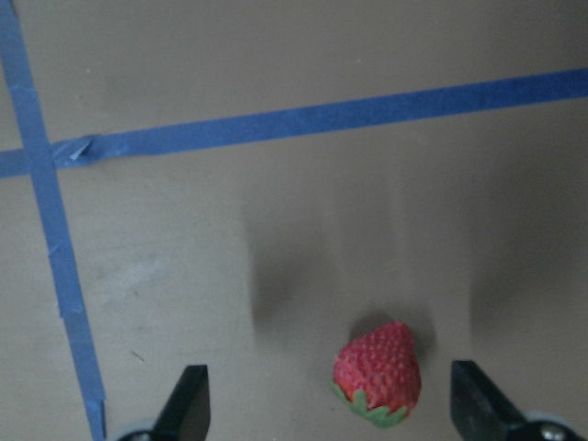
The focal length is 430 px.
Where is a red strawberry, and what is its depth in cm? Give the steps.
Pixel: (377, 376)
Edge pixels: (342, 398), (417, 361)
Span in pixels = √((417 - 342)² + (398 - 361)²) = 84 px
Actual span ≈ 3.1 cm
Distance from the camera = focal length × actual span / span in pixels = 430 × 3.1 / 84 = 15.9 cm
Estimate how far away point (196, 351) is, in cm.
17.5
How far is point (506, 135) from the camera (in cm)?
15.6
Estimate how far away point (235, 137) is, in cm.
15.9
